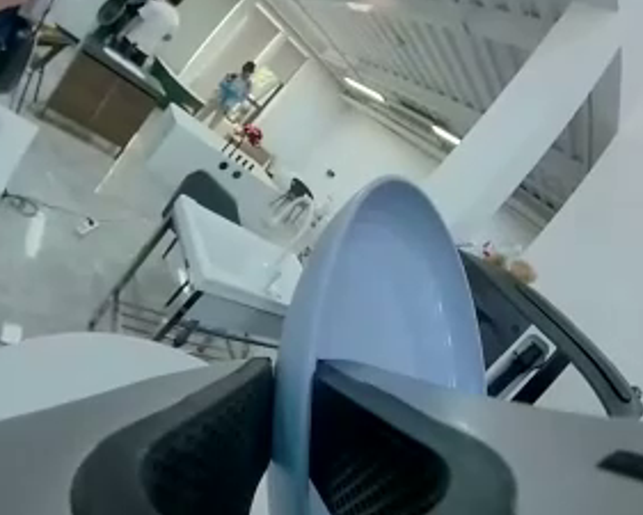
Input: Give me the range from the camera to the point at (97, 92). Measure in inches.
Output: 83.8 inches
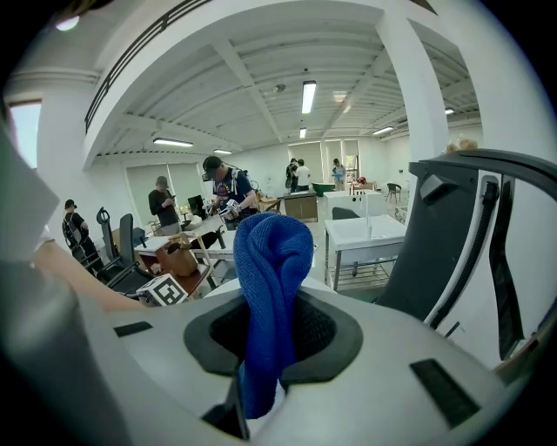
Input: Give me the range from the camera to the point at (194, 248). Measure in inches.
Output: 43.7 inches
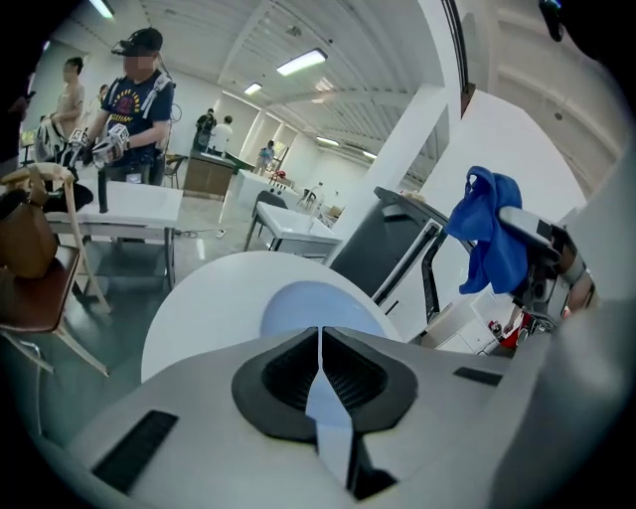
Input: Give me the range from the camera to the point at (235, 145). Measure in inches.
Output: 153.4 inches
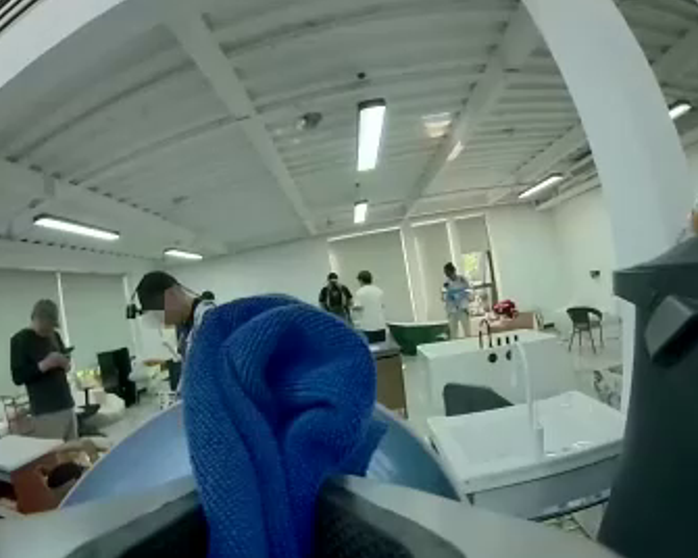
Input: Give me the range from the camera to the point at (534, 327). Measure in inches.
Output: 177.0 inches
